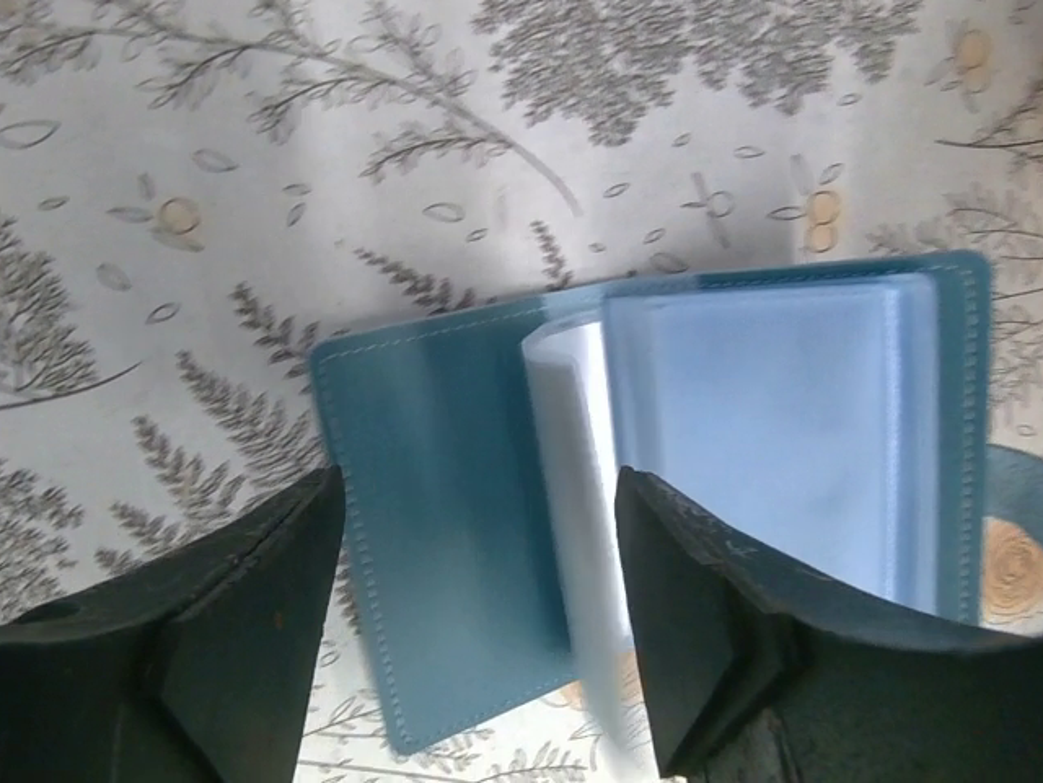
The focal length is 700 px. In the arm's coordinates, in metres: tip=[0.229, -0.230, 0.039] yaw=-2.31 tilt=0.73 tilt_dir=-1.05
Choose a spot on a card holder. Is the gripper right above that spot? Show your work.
Card holder: at (421, 384)
Going straight down, the gripper lands at: (458, 457)
Gap right in the image ~ -0.009 m
Gap up in the image ~ 0.019 m
Image right, in the arm's axes = (cos(yaw), sin(yaw)) = (cos(-2.31), sin(-2.31)) = (-0.674, -0.739)
Image up, in the arm's axes = (-sin(yaw), cos(yaw)) = (0.739, -0.674)
Move = gap right * image right + gap up * image up = -0.009 * (-0.674, -0.739) + 0.019 * (0.739, -0.674) = (0.020, -0.006) m
New position = tip + move = (0.229, -0.230) + (0.020, -0.006) = (0.249, -0.236) m
Length of the move = sqrt(0.020**2 + (-0.006)**2) = 0.021 m
Lined up (within 0.02 m)? 0.021 >= 0.02, so no
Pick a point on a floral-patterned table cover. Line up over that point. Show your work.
Floral-patterned table cover: at (137, 188)
Going straight down, the gripper lands at: (458, 457)
Gap right in the image ~ -0.069 m
Gap up in the image ~ 0.063 m
Image right, in the arm's axes = (cos(yaw), sin(yaw)) = (cos(-2.31), sin(-2.31)) = (-0.674, -0.739)
Image up, in the arm's axes = (-sin(yaw), cos(yaw)) = (0.739, -0.674)
Move = gap right * image right + gap up * image up = -0.069 * (-0.674, -0.739) + 0.063 * (0.739, -0.674) = (0.093, 0.009) m
New position = tip + move = (0.229, -0.230) + (0.093, 0.009) = (0.322, -0.221) m
Length of the move = sqrt(0.093**2 + 0.009**2) = 0.093 m
Lined up before moving (within 0.02 m)? 0.093 >= 0.02, so no
